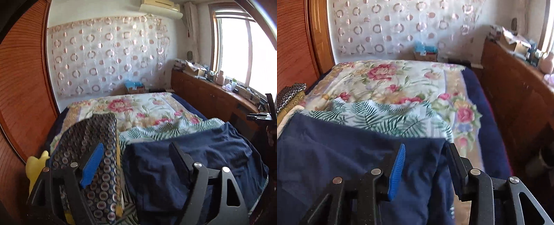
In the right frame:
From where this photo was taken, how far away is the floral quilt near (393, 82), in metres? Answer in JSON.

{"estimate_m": 0.951}

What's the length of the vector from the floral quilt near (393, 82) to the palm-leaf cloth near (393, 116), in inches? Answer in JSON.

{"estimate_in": 26.2}

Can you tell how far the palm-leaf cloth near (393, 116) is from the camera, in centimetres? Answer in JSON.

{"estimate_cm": 33.4}

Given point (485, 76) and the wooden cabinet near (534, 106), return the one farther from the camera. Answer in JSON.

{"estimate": "point (485, 76)"}

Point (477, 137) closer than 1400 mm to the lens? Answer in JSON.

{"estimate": true}

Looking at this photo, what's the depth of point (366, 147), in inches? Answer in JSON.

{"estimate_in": 10.1}

